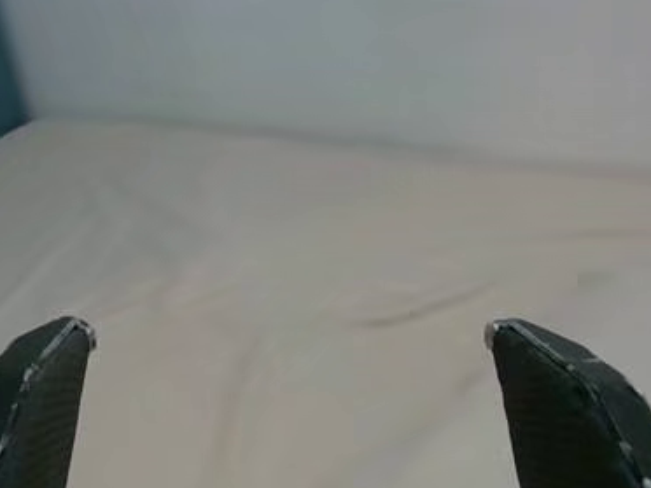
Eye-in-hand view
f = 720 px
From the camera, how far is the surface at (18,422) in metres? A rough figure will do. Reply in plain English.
From the lens, the surface at (18,422) is about 0.08 meters away.

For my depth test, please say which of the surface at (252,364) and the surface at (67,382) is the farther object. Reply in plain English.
In terms of distance to the camera, between the surface at (252,364) and the surface at (67,382) the larger belongs to the surface at (252,364).

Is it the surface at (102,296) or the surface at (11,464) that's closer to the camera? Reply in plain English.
Looking at the surface at (102,296) and the surface at (11,464), what sits nearer the lens is the surface at (11,464).

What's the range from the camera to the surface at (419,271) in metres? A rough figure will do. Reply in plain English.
The picture puts the surface at (419,271) at a depth of 0.89 meters.

